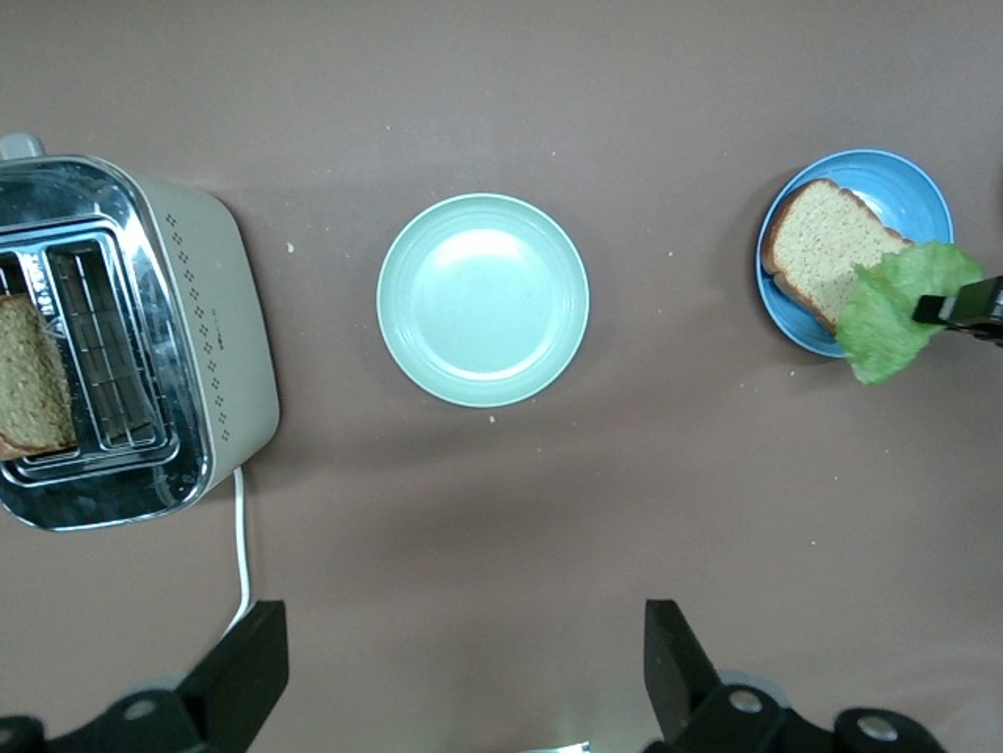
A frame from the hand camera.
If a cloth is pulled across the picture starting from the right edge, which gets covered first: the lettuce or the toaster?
The lettuce
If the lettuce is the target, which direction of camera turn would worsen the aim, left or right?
Left
